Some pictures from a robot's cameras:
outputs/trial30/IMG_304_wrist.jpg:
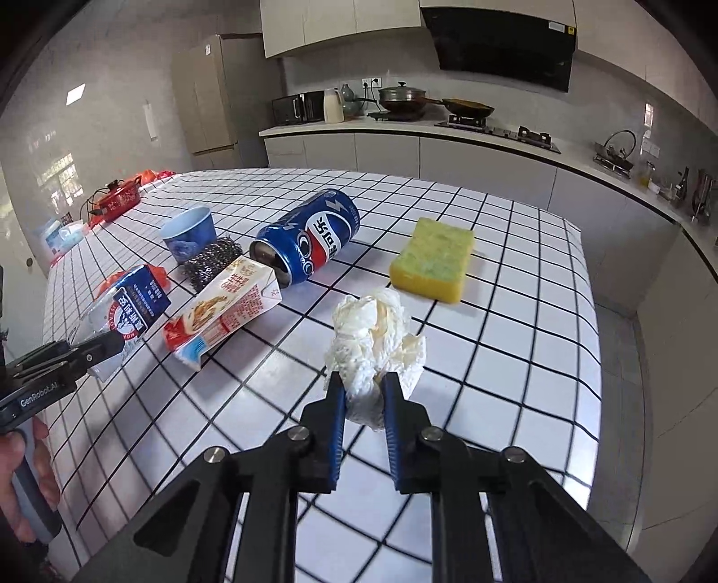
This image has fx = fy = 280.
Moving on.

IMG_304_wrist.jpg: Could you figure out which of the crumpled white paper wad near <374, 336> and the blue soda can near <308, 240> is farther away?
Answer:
The blue soda can
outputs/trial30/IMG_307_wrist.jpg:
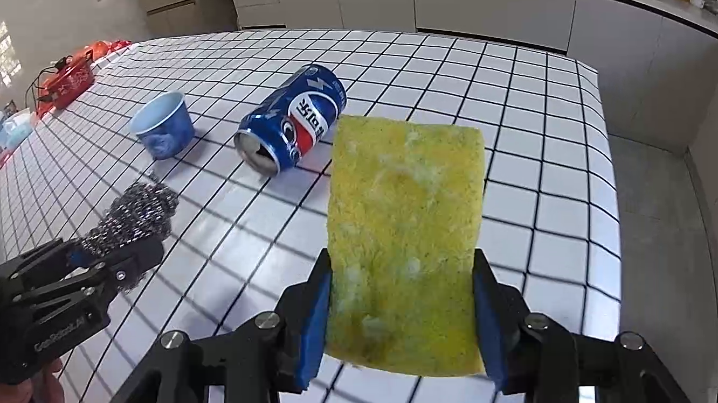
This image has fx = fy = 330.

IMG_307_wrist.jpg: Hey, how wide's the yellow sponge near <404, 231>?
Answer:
5.0 cm
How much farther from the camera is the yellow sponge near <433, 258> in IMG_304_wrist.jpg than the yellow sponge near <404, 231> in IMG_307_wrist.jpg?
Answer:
12.6 cm
